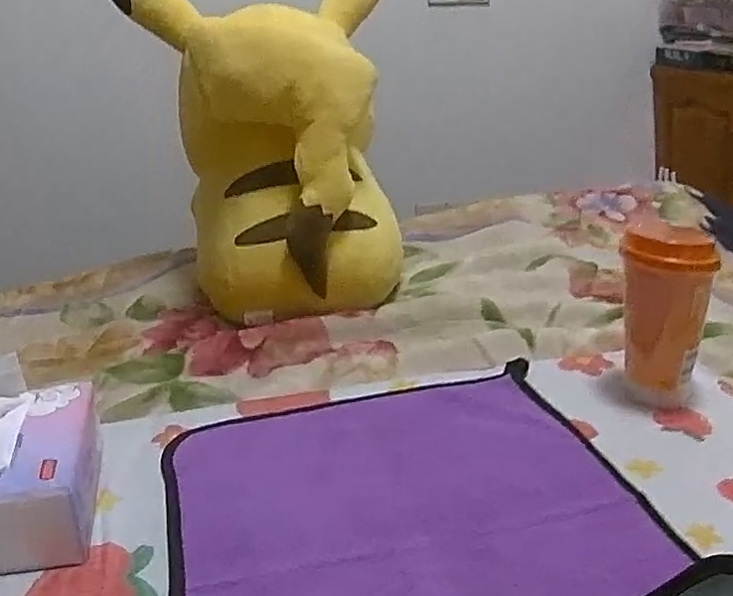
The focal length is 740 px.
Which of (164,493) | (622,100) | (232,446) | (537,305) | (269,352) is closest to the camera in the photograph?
(164,493)

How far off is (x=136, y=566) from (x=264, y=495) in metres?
0.096

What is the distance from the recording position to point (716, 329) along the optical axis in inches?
29.17

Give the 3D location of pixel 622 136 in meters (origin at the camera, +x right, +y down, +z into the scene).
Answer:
(0.736, -0.484, 2.004)

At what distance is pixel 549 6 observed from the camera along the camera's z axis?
1.838m

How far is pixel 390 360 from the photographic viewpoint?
696 millimetres

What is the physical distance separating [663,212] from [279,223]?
0.679 m

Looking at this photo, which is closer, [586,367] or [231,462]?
[231,462]

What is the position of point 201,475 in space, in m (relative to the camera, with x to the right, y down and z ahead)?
(-0.111, 0.119, 0.478)

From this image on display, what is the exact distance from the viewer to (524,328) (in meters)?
0.749

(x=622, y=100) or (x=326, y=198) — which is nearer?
(x=326, y=198)

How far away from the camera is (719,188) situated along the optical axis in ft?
5.885

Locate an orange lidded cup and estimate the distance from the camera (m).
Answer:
(667, 314), 0.527 m

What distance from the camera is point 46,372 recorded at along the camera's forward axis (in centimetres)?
73.2

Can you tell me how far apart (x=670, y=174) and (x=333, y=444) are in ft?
5.632

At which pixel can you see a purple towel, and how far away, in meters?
(399,513), 0.428 meters

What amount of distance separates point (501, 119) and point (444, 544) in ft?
5.442

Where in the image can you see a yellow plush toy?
[285,155]

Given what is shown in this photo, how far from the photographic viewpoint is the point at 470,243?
102.0 centimetres

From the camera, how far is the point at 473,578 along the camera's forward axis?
37.0 cm

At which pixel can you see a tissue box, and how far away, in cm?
[17,493], 37.2 cm
